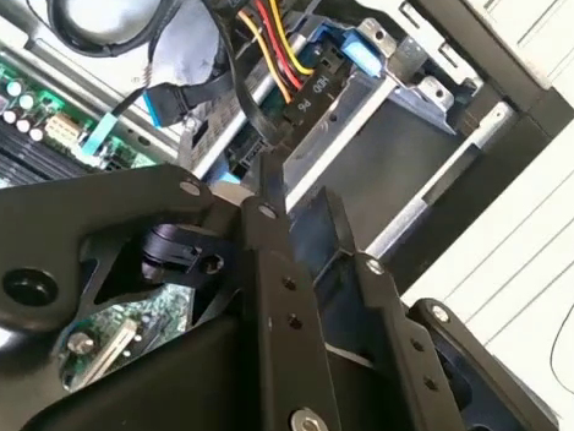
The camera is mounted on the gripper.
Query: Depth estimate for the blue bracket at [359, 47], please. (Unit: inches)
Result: 7.3 in, roughly.
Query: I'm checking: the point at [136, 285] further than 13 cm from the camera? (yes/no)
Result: no
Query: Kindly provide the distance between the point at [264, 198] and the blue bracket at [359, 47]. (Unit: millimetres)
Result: Looks like 88 mm.
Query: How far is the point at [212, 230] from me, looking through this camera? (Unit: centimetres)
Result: About 11.2 cm.
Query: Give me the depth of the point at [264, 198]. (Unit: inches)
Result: It's roughly 5.1 in from the lens.
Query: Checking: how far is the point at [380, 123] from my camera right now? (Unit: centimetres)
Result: Around 32.4 cm.
